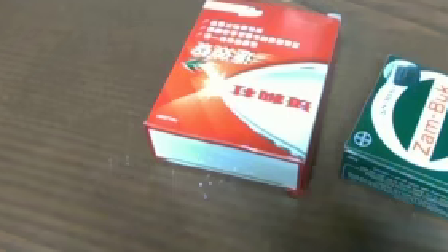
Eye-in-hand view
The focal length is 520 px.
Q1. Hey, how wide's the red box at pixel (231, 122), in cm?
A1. 7.0 centimetres

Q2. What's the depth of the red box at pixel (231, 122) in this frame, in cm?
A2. 22.3 centimetres

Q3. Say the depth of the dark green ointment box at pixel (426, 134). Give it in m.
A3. 0.227 metres

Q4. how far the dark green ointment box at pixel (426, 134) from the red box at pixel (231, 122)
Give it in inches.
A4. 3.3 inches

